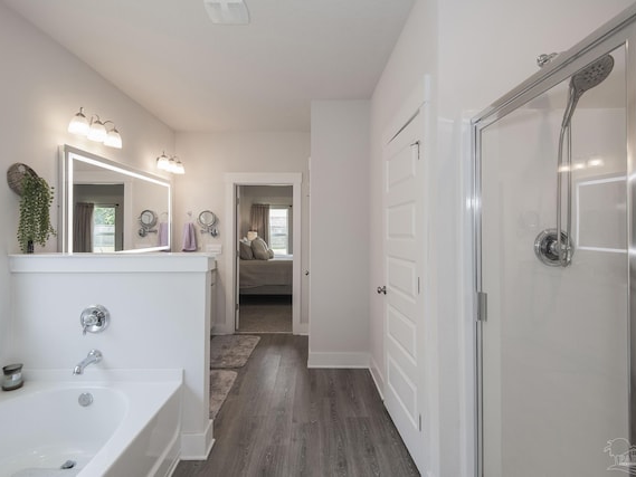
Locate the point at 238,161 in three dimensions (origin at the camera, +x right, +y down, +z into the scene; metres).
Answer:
(-1.06, -1.02, 4.19)

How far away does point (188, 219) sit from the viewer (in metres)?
4.16

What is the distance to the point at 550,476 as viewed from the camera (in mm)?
1293

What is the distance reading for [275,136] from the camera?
4.19 meters

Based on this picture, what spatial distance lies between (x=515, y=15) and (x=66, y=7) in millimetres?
2453

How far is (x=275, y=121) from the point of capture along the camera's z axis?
3.78m

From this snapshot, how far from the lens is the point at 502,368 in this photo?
1.44 meters

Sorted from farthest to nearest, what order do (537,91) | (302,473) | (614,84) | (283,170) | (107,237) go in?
(283,170)
(107,237)
(302,473)
(537,91)
(614,84)

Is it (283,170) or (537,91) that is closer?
(537,91)

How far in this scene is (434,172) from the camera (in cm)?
158

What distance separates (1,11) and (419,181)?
2541mm

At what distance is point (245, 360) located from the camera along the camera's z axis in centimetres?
327

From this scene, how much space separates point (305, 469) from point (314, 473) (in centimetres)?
5

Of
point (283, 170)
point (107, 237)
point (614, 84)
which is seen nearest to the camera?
point (614, 84)

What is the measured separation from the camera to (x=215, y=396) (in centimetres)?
254

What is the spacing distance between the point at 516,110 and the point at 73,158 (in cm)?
280

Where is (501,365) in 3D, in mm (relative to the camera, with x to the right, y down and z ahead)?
(814, 567, 1439)

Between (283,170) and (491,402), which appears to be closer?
(491,402)

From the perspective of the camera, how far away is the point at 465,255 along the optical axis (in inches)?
59.6

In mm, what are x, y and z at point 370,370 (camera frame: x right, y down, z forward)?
(499, 1264, 3068)

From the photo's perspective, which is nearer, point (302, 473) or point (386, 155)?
point (302, 473)

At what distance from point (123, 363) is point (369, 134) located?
2.76 meters

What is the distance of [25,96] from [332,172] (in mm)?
2347
